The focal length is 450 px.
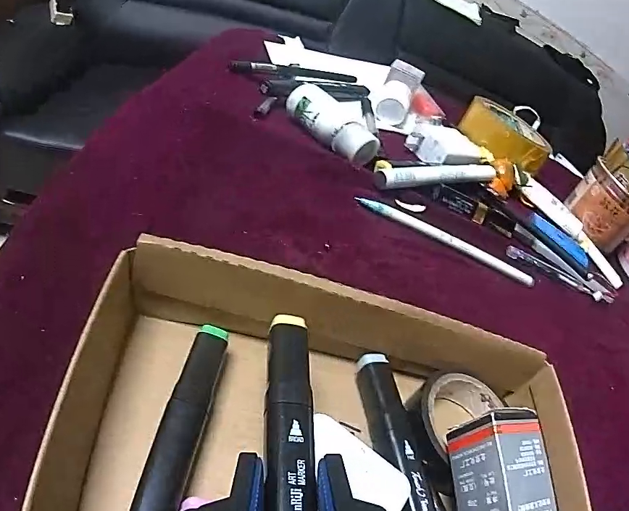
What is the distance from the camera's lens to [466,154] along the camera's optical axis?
386 mm

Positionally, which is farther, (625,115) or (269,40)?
(625,115)

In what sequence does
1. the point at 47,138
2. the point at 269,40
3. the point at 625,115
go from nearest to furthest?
the point at 269,40, the point at 47,138, the point at 625,115

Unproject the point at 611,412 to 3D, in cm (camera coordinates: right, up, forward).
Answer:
(21.6, -9.8, 25.3)

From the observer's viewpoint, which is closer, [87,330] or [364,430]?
[87,330]

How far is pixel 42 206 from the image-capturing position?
0.199m

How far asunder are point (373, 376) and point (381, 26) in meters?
1.275

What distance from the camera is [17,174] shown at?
0.864 metres

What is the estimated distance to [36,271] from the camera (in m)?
0.170

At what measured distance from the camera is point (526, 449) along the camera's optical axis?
137mm

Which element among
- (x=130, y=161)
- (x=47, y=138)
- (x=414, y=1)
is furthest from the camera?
(x=414, y=1)

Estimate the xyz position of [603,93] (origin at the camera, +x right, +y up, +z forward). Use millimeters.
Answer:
(1158, 726, 1453)

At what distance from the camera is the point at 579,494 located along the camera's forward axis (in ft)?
0.489

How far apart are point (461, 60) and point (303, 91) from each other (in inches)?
45.25

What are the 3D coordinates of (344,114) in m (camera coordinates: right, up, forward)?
(0.024, 0.110, 0.333)

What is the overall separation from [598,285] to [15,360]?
1.380ft

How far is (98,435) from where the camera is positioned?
133 mm

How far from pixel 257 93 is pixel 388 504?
33.4cm

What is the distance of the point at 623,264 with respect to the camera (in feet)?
1.446

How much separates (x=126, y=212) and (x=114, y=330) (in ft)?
0.284

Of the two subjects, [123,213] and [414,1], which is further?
[414,1]

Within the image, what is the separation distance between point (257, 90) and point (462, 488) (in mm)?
340

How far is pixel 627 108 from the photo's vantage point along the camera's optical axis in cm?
147.0
